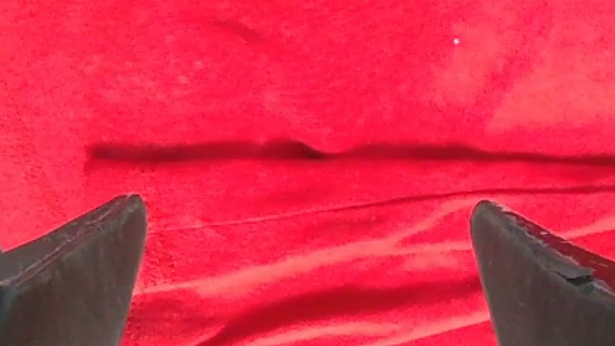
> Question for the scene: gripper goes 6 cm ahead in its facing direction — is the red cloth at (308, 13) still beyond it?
Yes.
